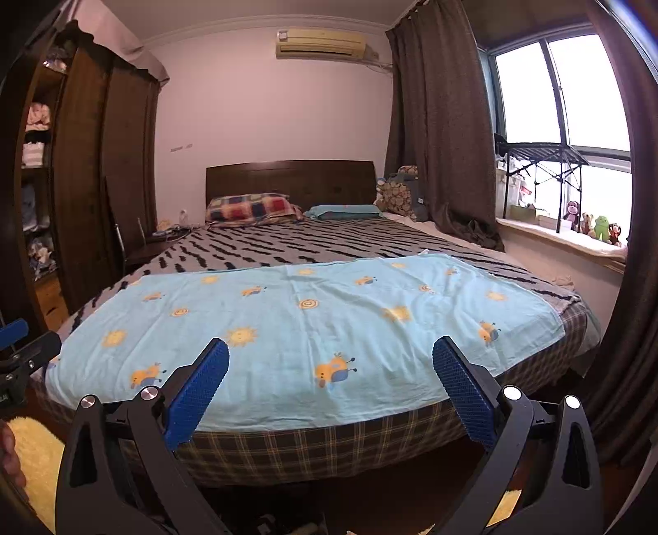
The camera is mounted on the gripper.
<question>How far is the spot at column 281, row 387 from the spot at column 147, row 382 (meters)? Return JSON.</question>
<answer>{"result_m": 0.209}</answer>
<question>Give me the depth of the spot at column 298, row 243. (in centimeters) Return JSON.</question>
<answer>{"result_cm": 110.8}</answer>
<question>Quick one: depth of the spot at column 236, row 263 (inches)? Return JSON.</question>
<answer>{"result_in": 33.6}</answer>
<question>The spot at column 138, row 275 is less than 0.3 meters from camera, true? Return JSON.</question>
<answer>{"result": false}</answer>
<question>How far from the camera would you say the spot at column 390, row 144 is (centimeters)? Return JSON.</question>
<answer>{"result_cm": 208.7}</answer>
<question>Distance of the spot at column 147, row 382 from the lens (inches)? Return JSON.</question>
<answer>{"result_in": 10.9}</answer>
